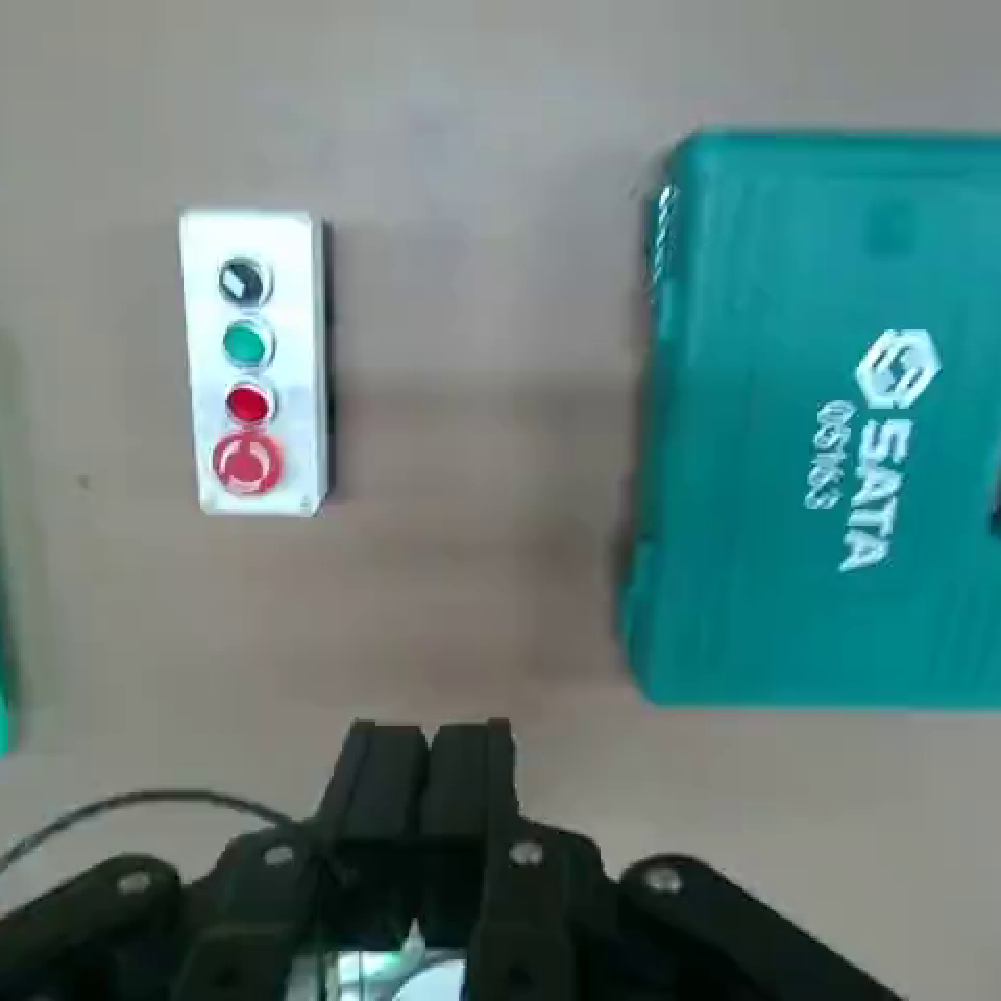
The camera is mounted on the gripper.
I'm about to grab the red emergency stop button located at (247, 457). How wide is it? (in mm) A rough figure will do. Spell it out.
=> Thirty-nine millimetres.
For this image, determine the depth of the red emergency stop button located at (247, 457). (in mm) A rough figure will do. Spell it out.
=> Four hundred fifty-six millimetres.
